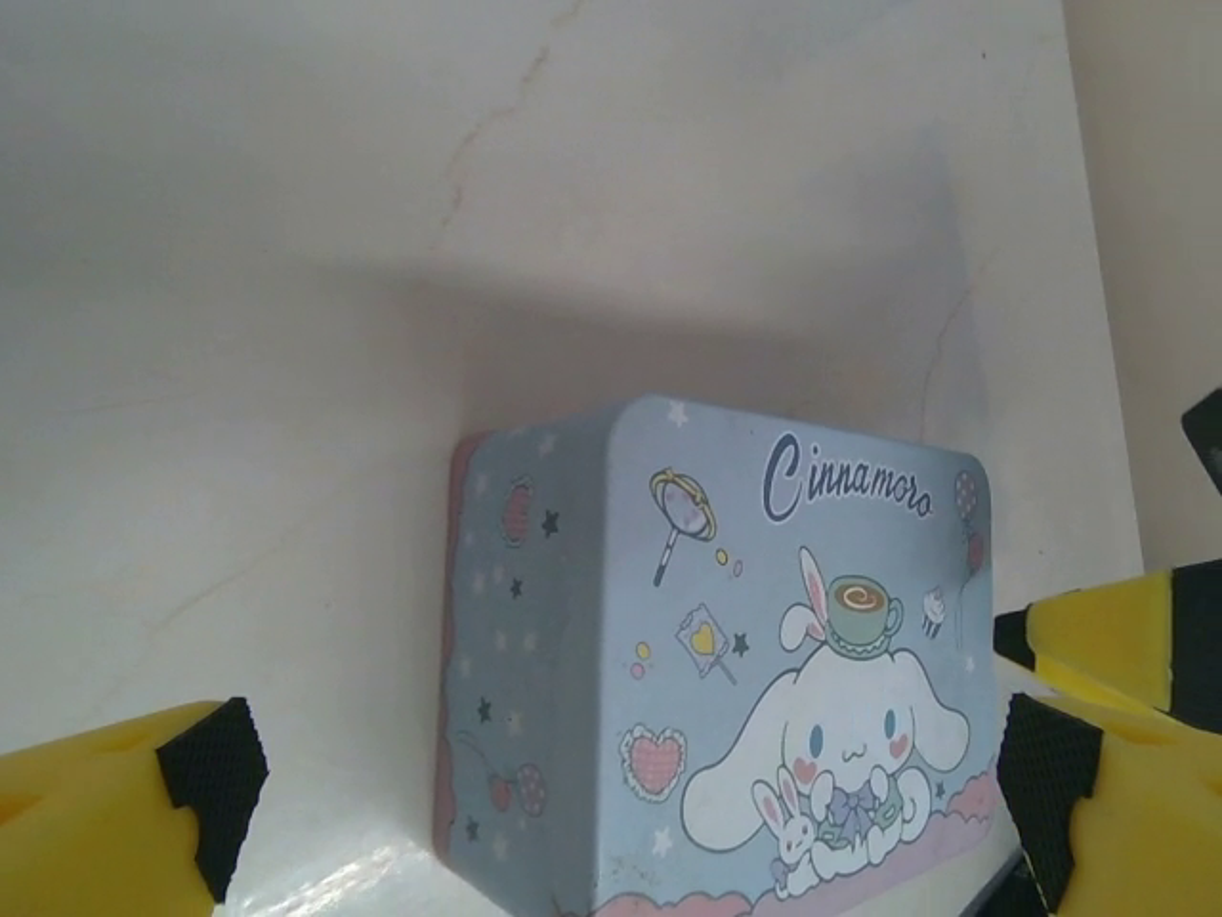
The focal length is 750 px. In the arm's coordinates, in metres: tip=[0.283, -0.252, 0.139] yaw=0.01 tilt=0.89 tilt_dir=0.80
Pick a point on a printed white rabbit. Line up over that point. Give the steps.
Printed white rabbit: pixel (795, 874)
Spot straight below the gripper: (304, 652)
Offset right in the image ≈ 0.094 m
Offset up in the image ≈ -0.055 m
Image right, in the arm's axes = (cos(yaw), sin(yaw)) = (cos(0.01), sin(0.01)) = (1.000, 0.010)
Image up, in the arm's axes = (-sin(yaw), cos(yaw)) = (-0.010, 1.000)
Move = offset right * image right + offset up * image up = 0.094 * (1.000, 0.010) + (-0.055) * (-0.010, 1.000) = (0.095, -0.054) m
Goal = tip + move = (0.283, -0.252) + (0.095, -0.054) = (0.378, -0.306) m
Length of the move = sqrt(0.095^2 + (-0.054)^2) = 0.109 m
Lined up before moving (within 0.02 m)? 0.109 >= 0.02, so no
